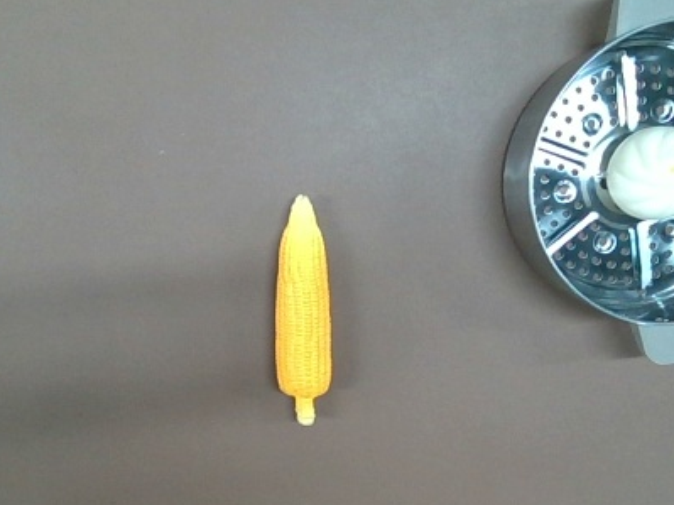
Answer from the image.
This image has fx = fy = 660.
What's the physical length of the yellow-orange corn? 21.1 centimeters
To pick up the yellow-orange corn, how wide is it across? 4.9 centimeters
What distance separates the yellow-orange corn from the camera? 57.1 centimeters
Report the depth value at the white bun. 53.8 centimeters
